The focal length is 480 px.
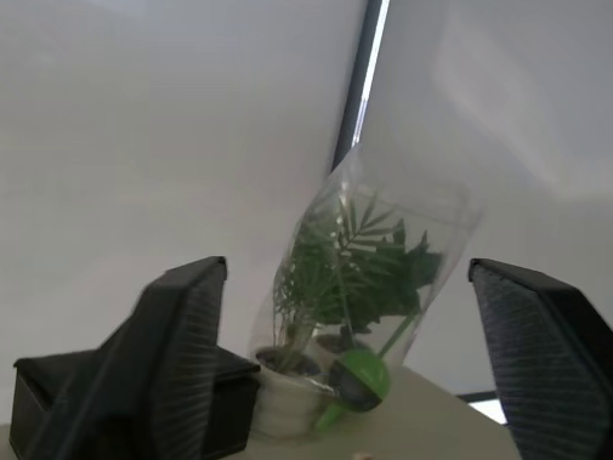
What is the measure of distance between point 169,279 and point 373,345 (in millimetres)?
490

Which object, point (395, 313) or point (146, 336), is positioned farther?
point (395, 313)

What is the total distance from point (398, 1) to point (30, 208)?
0.66 meters

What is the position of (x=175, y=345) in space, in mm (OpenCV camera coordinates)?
(-19, 17, 69)

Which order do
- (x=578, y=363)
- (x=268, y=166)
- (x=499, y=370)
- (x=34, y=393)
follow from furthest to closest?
(x=268, y=166) > (x=34, y=393) > (x=499, y=370) > (x=578, y=363)

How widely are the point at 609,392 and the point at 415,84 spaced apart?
2.879ft

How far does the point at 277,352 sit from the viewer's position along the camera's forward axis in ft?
1.80

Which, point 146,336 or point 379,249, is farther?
point 379,249

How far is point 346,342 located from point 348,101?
45.6 centimetres

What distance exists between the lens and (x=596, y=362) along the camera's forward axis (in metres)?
0.07

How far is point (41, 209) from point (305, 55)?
0.45 metres

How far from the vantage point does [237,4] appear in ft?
2.27

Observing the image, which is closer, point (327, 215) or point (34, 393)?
point (34, 393)

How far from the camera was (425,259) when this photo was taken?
21.45 inches

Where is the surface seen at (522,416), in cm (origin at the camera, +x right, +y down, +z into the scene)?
(3.6, 3.1, 7.9)

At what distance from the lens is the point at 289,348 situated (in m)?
0.55

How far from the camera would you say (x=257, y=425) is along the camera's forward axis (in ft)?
1.73

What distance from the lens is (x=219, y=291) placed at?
0.317 feet

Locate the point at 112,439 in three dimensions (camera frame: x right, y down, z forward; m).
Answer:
(-0.025, 0.027, 0.061)

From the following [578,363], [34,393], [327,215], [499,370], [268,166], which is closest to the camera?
[578,363]

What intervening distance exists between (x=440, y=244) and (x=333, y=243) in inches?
4.80

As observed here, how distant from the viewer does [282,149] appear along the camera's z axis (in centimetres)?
78.8

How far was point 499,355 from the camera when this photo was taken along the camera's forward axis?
0.290 feet
